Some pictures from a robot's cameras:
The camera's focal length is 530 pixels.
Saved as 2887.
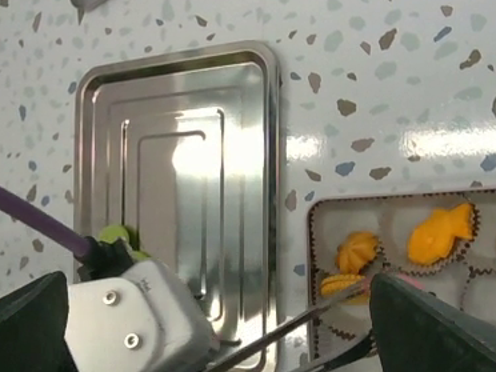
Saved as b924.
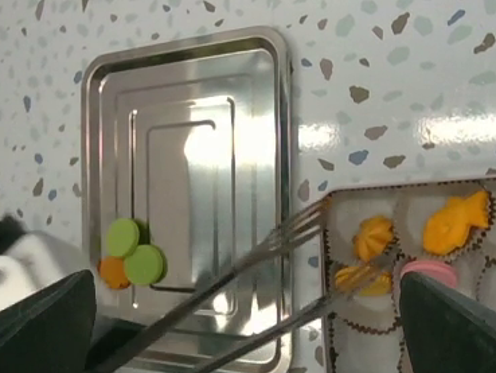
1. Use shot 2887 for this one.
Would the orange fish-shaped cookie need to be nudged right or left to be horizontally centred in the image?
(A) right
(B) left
(B) left
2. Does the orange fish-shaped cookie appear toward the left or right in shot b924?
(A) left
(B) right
(B) right
